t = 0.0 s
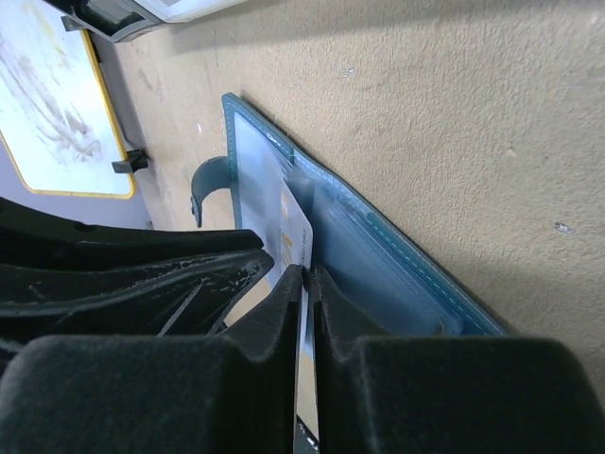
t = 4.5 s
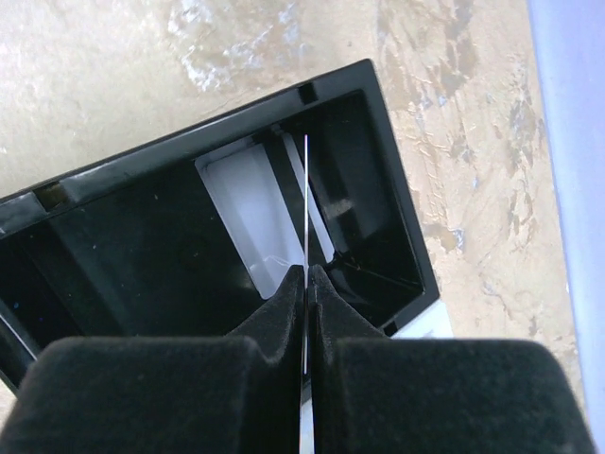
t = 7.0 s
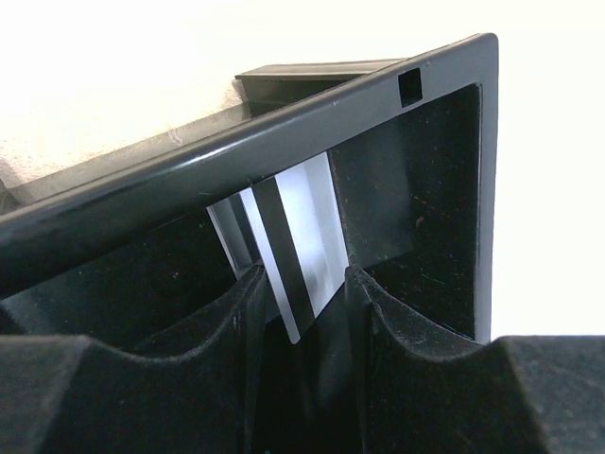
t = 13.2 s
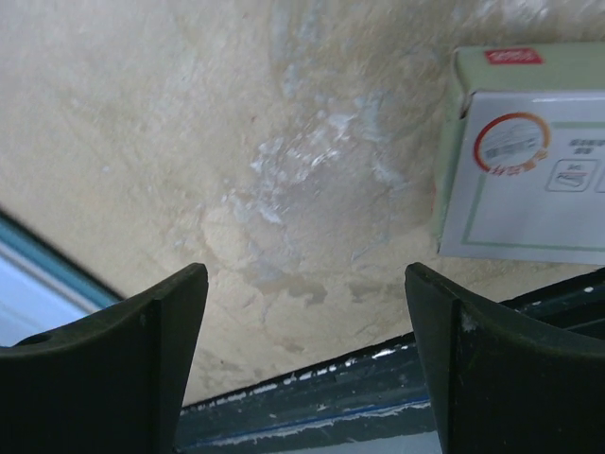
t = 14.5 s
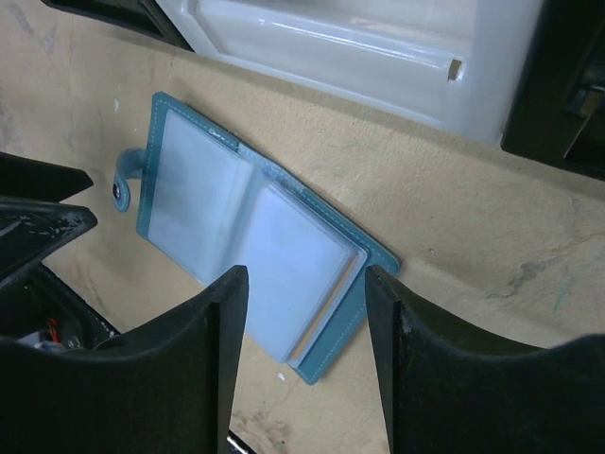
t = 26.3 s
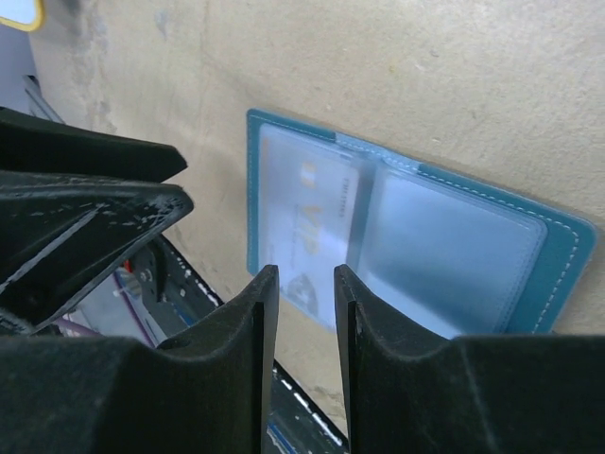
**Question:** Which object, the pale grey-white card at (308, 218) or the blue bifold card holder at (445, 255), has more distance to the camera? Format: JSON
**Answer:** {"result": "pale grey-white card"}

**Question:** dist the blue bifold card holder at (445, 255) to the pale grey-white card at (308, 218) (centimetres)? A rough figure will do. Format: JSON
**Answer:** {"result_cm": 7}

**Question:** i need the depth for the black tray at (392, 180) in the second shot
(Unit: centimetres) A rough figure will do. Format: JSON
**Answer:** {"result_cm": 17}

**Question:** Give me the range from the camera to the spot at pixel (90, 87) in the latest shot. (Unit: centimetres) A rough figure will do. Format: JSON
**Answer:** {"result_cm": 36}

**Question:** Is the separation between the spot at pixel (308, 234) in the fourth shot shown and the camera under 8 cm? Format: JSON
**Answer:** {"result": false}

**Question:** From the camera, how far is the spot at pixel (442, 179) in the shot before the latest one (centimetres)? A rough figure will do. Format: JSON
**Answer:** {"result_cm": 14}

